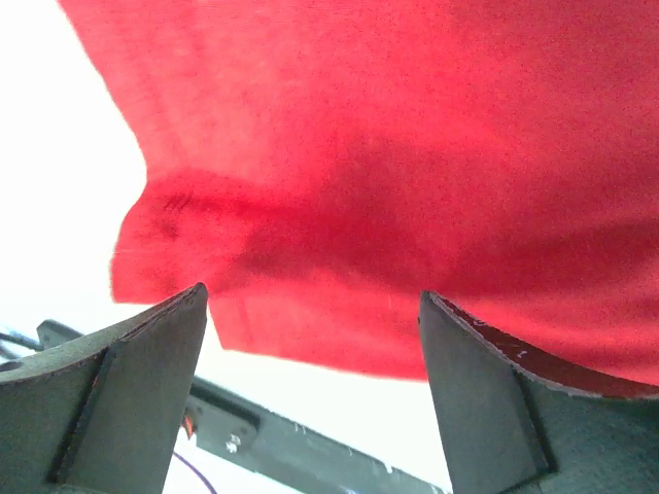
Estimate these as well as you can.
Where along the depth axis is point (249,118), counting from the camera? ~16.6 cm
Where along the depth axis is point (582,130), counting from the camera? ~13.3 cm
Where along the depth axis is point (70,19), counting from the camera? ~16.1 cm
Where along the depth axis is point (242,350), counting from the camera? ~26.3 cm
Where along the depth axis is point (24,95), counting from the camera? ~19.4 cm
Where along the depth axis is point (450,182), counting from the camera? ~15.9 cm
